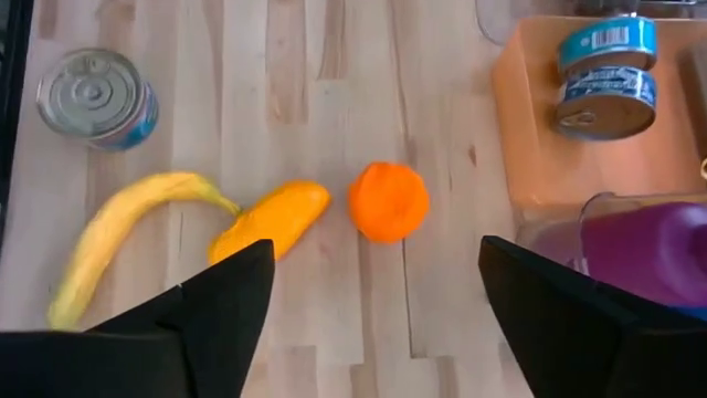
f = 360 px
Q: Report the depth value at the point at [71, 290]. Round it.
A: 29 cm
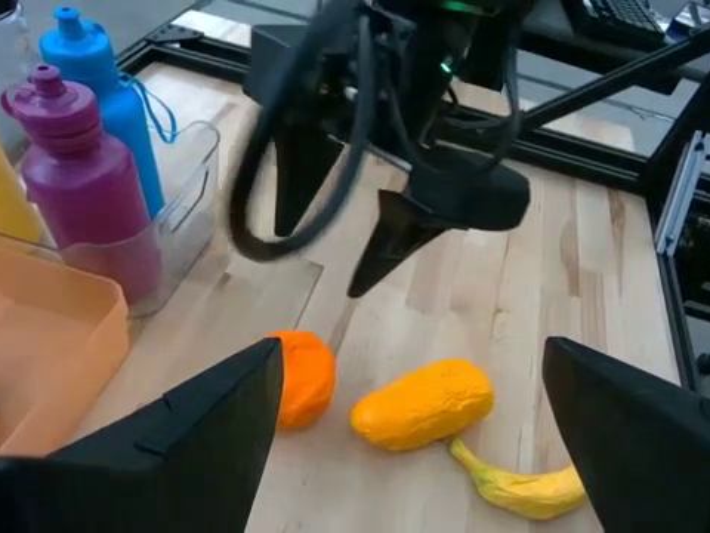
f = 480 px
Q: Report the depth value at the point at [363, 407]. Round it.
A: 36 cm
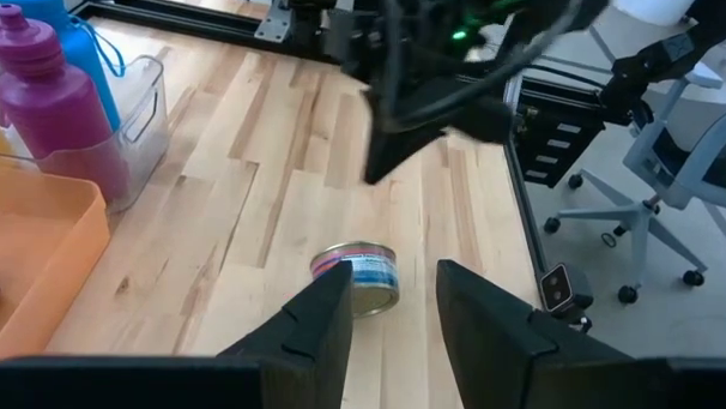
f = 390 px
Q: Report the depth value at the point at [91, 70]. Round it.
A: 40 cm
